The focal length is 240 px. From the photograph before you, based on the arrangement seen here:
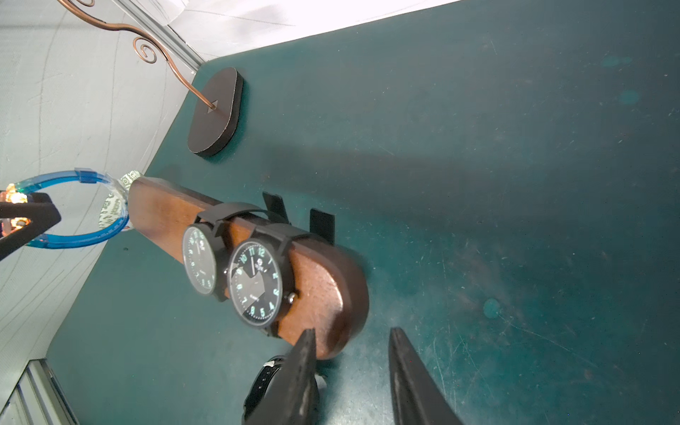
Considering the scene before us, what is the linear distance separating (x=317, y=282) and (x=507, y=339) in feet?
0.595

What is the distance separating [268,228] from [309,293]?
0.038m

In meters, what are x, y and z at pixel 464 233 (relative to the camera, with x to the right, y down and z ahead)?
(0.115, 0.024, 0.235)

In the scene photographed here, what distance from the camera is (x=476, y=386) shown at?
19.1 cm

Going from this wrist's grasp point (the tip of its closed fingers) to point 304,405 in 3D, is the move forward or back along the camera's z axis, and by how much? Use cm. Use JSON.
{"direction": "back", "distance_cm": 1.7}

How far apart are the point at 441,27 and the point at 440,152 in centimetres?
20.2

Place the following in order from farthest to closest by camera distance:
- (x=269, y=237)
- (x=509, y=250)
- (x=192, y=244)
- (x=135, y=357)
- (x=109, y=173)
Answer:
(x=109, y=173) → (x=135, y=357) → (x=509, y=250) → (x=192, y=244) → (x=269, y=237)

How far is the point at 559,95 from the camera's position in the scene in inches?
9.58

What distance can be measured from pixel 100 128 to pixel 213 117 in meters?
0.276

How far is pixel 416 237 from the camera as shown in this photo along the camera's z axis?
253mm

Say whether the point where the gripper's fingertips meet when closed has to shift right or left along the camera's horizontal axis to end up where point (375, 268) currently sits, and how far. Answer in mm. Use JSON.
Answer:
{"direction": "right", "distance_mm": 30}

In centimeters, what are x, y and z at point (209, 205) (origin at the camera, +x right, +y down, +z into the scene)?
(-9.0, 0.0, 15.6)

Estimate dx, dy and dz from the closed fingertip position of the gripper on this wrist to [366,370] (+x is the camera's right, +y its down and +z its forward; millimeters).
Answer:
(18, 96, 133)

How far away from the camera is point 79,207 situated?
20.80 inches

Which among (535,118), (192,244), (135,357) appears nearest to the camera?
(192,244)

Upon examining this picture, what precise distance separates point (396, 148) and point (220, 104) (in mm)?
413

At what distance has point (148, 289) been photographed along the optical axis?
0.414m

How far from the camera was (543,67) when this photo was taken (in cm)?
26.1

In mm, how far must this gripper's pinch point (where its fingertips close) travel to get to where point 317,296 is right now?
22

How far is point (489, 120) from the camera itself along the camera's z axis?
0.870 feet

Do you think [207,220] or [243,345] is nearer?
[207,220]

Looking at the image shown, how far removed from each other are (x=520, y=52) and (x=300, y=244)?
1.099ft

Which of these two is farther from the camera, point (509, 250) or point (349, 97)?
point (349, 97)

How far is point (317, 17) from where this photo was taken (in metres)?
0.461

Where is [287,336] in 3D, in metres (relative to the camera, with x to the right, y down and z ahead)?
(-0.029, 0.058, 0.115)

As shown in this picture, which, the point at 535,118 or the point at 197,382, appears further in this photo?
the point at 197,382

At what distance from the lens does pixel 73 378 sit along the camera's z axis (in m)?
0.413
